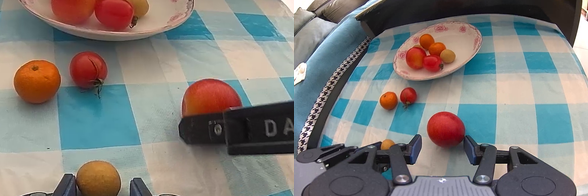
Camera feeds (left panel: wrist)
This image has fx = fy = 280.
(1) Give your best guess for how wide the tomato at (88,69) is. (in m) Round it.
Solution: Best guess: 0.03 meters.
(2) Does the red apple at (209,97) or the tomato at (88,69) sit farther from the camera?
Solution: The more distant is the tomato.
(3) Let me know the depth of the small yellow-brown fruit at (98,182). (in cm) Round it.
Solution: That's 15 centimeters.
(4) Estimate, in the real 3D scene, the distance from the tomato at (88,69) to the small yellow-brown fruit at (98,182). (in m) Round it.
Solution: ~0.09 meters
